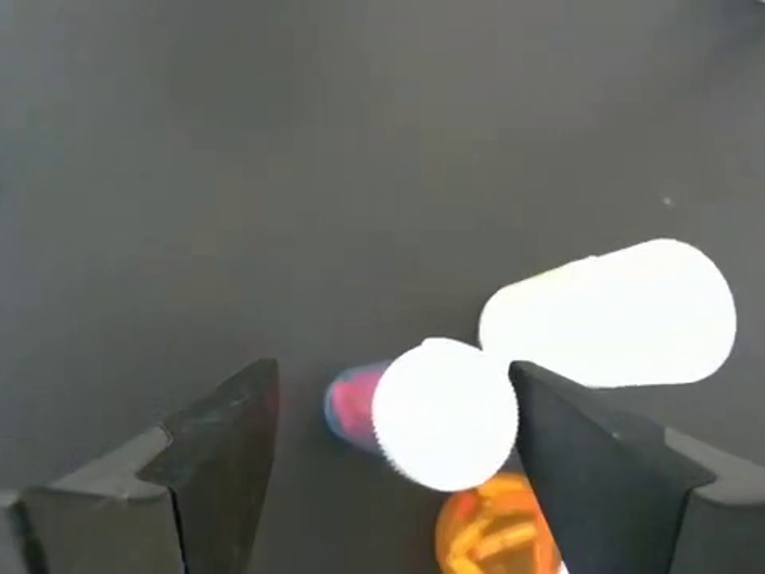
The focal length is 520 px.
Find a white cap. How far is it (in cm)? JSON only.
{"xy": [445, 416], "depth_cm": 9.4}
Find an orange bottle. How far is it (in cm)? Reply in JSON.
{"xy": [504, 528], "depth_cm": 14.6}
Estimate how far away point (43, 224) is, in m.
0.139
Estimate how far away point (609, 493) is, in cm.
7.1
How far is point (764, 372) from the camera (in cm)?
19.1
